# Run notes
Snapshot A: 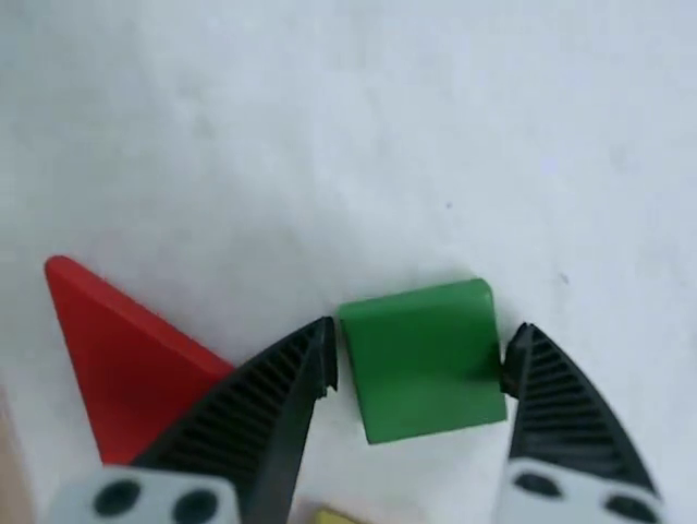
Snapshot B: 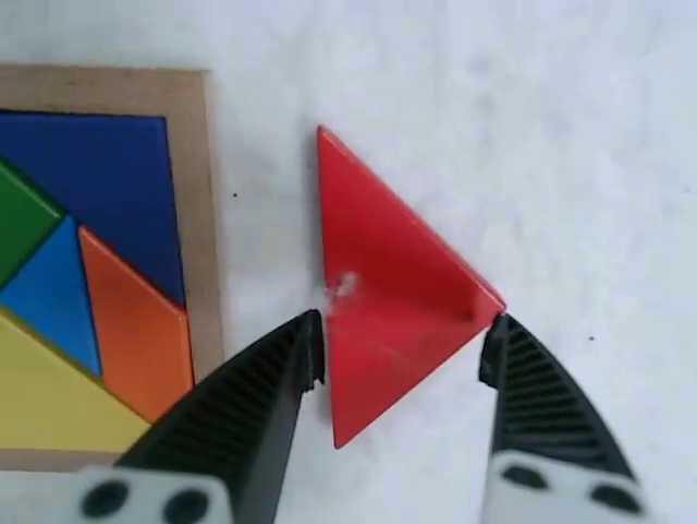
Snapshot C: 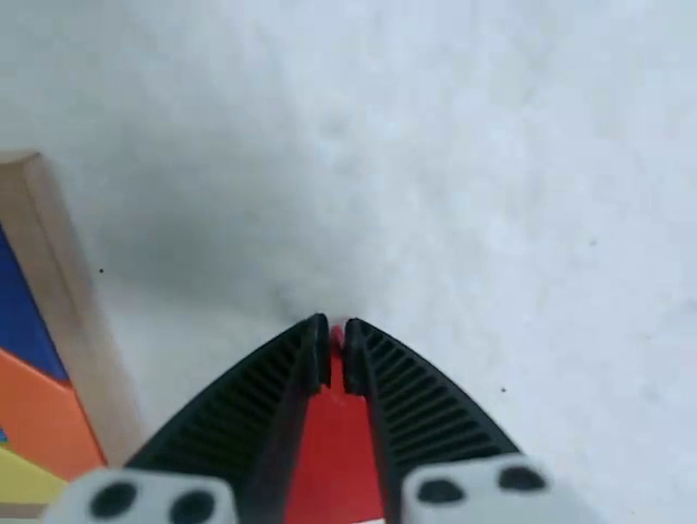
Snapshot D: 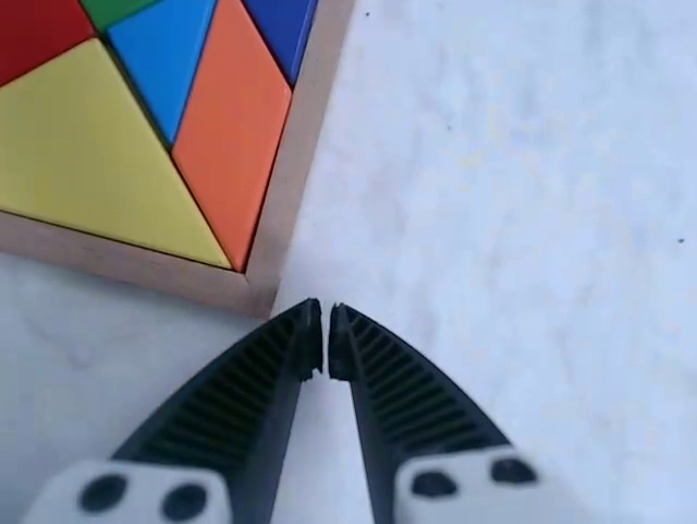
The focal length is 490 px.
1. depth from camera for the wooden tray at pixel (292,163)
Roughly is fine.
13 cm
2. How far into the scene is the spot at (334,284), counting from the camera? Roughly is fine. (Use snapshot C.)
12 cm
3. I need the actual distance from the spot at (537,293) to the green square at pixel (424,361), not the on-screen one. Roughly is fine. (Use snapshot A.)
3 cm
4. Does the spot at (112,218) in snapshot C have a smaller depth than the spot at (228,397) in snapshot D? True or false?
false
